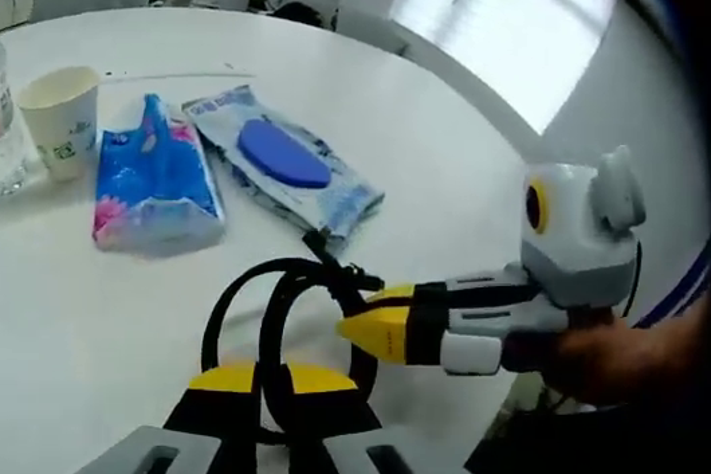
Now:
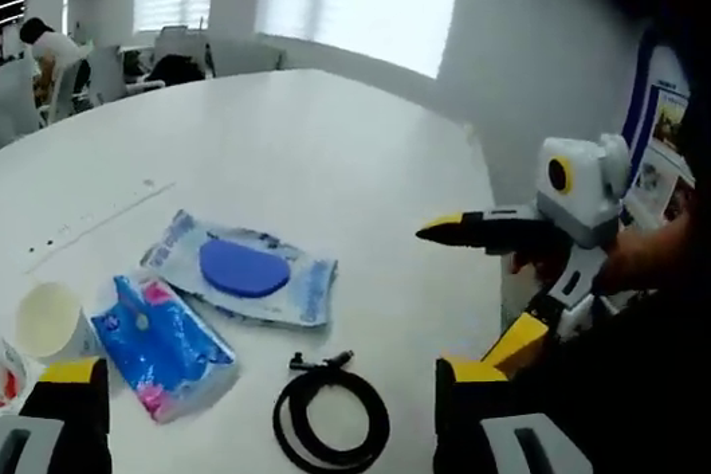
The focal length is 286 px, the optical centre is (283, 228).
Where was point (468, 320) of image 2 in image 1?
hidden
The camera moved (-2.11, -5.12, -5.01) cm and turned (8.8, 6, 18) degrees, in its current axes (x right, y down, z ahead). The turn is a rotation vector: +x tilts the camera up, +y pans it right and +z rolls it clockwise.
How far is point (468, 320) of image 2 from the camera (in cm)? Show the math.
Same point in image 1: hidden, so can't triangulate
Depth ≈ 31.5 cm
